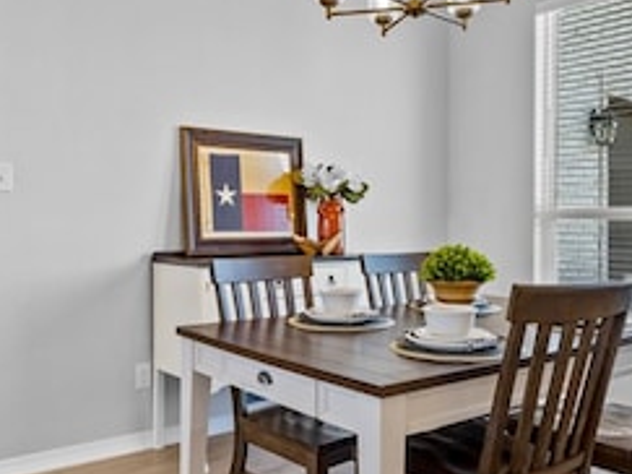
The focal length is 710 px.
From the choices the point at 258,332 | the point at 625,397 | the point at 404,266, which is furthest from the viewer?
the point at 625,397

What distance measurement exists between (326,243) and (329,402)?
2094mm

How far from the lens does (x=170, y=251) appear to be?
347cm

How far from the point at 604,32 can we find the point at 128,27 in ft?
8.46

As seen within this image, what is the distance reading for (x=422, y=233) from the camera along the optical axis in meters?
4.56

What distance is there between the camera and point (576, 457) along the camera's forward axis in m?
1.81

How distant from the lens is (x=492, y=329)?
225 cm

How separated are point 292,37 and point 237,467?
2.42 meters

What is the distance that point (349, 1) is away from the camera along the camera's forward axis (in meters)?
4.09

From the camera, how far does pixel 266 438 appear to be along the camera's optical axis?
85.5 inches

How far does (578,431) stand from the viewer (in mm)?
1800

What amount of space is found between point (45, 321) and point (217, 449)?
1002 millimetres

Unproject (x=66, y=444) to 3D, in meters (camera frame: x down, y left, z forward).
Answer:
(0.91, 1.10, 3.16)

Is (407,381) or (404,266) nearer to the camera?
(407,381)

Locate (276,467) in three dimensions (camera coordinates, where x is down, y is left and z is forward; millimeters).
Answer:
(1011, 169, 3149)

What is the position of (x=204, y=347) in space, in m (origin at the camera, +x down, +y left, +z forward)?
(0.33, 0.33, 2.14)

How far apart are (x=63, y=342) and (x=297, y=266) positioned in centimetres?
121

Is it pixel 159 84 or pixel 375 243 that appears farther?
pixel 375 243

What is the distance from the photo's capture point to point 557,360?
162 cm

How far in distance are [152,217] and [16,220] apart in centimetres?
62

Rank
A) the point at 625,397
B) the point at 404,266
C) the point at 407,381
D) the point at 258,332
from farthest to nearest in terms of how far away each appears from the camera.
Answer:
the point at 625,397 > the point at 404,266 > the point at 258,332 > the point at 407,381

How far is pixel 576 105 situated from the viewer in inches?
162

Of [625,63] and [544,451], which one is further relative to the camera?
[625,63]
